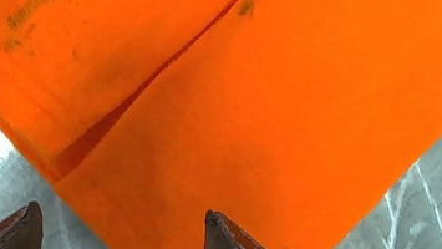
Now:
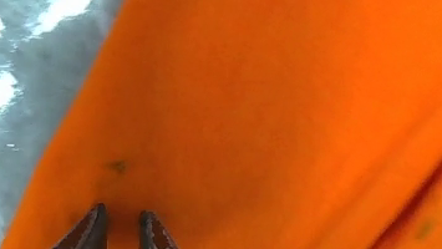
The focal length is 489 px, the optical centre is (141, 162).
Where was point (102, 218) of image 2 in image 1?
on the gripper
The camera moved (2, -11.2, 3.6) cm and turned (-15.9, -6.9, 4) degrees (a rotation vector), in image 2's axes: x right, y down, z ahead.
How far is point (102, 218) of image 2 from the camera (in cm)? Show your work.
Match in image 1: it moves with the camera, so can't triangulate
Depth by eye ≈ 13.5 cm
